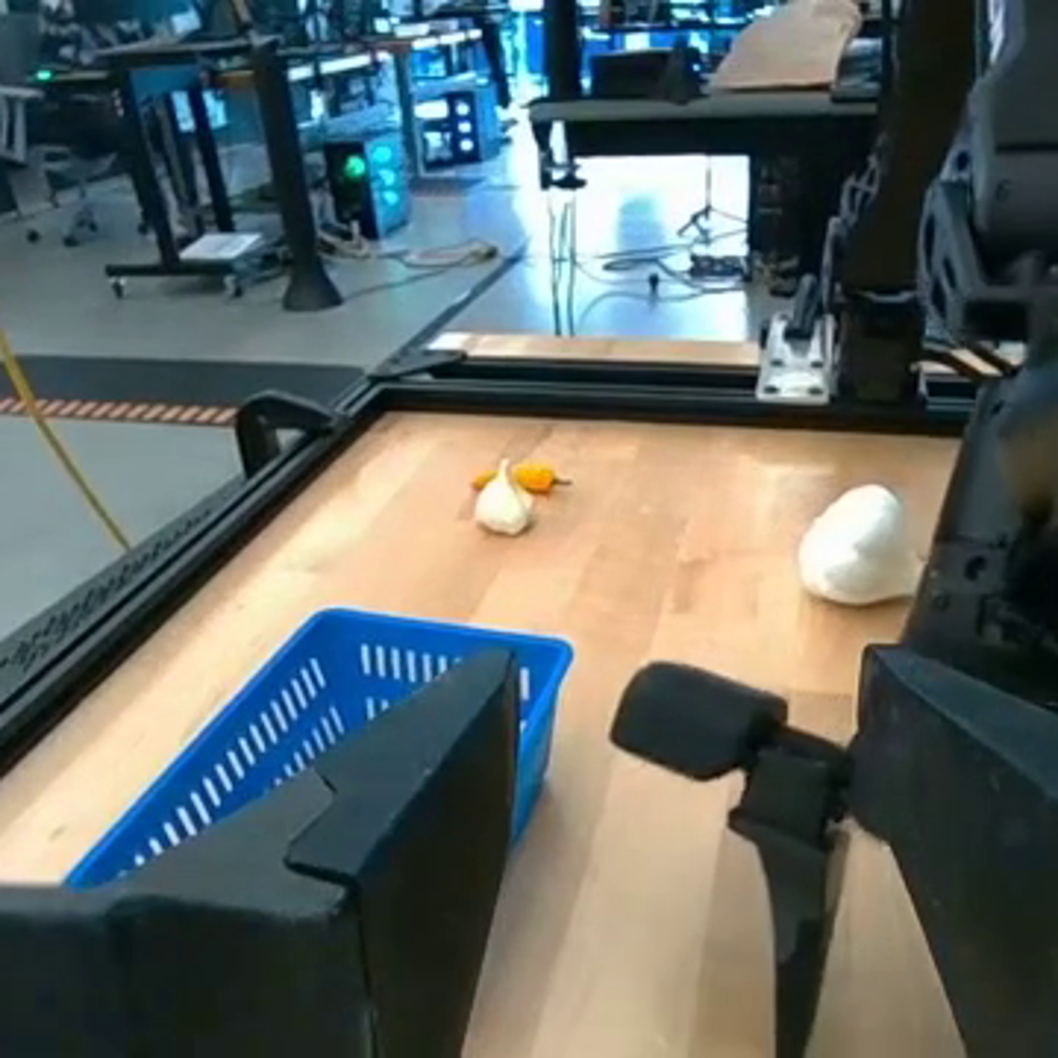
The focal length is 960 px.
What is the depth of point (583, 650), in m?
0.457
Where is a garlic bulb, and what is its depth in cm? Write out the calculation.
Location: (856, 559)
Edge pixels: (839, 497), (871, 604)
Size in the image = √((871 - 839)² + (604 - 497)²) = 112 px
Real size ≈ 5.4 cm
Depth = focal length × real size / size in the image = 960 × 5.4 / 112 = 46.3 cm
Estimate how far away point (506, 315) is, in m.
3.493
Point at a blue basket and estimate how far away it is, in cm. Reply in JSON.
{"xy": [354, 659], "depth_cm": 39.4}
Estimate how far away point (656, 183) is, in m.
4.855
